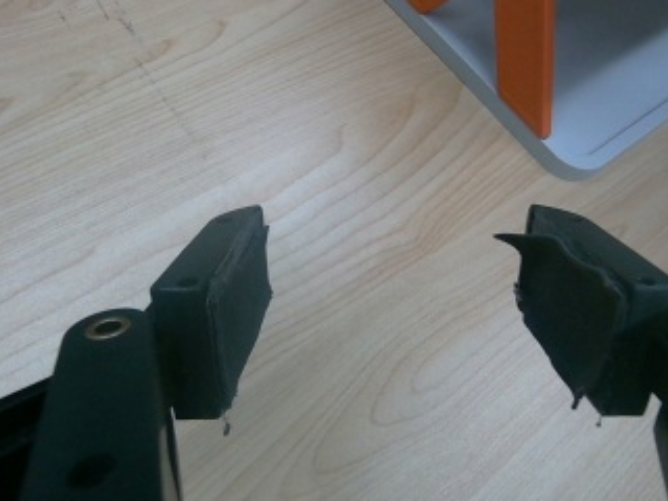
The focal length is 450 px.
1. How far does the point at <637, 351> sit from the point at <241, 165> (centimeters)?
19.3 centimeters
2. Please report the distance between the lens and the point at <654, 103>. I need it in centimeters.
27.2 centimeters
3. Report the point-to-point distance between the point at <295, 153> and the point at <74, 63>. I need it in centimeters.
12.4 centimeters
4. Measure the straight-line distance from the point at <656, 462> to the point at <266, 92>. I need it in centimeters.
26.2 centimeters
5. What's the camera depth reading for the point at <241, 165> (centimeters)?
22.9 centimeters
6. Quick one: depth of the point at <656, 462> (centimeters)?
19.1 centimeters
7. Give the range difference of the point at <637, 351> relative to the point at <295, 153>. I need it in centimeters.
-16.3 centimeters
